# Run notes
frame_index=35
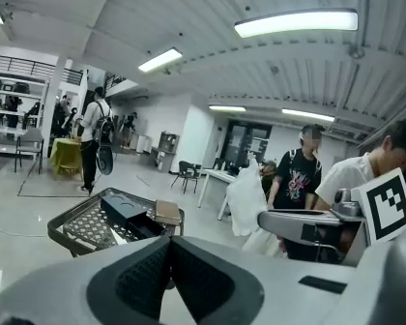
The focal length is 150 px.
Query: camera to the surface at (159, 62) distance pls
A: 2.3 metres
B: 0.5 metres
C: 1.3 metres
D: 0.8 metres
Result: A
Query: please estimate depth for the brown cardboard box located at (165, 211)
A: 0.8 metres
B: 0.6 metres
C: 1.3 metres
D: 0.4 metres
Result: A
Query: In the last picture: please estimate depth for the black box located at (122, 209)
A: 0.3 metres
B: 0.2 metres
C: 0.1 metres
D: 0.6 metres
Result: D
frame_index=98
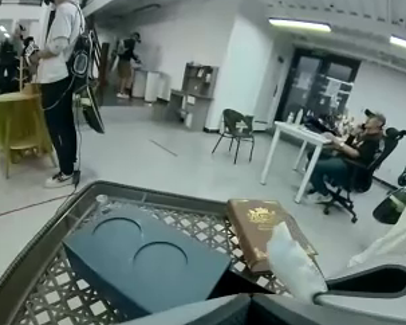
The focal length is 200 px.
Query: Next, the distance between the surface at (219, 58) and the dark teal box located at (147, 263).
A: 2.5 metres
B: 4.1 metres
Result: B
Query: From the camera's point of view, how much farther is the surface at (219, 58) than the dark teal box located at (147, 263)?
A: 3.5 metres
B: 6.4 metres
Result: A
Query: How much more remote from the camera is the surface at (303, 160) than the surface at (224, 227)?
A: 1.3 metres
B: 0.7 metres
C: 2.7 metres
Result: C
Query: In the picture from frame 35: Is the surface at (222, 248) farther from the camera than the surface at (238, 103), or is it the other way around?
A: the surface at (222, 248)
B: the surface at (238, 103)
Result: B
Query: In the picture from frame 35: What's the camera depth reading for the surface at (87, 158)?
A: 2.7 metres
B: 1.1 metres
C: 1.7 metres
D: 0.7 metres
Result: C
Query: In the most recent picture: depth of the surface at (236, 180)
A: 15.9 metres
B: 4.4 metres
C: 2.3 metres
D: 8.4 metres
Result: C
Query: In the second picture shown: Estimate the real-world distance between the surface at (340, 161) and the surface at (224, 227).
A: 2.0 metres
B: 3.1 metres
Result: A
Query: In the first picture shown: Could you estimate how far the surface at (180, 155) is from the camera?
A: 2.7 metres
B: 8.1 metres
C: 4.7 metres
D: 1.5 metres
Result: C
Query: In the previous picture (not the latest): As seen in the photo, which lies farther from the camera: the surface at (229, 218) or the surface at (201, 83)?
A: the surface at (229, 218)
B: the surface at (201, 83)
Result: B
